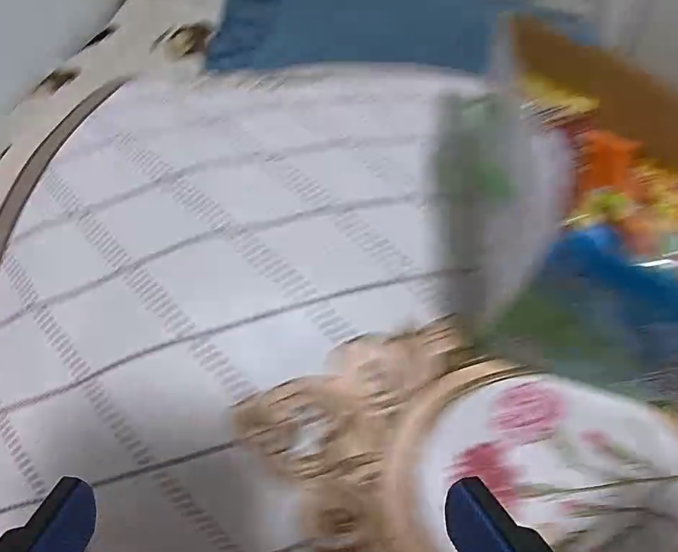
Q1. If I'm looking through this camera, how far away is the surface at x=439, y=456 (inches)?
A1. It's roughly 8.1 in from the lens.

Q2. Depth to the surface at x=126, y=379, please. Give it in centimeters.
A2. It's 20.2 cm away.

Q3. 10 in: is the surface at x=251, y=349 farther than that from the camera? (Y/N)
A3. N

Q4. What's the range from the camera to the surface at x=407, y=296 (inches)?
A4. That's 9.5 in.

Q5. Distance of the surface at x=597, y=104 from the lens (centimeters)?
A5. The camera is 31.8 cm from the surface at x=597, y=104.

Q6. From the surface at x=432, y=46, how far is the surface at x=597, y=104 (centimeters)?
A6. 85.4 cm

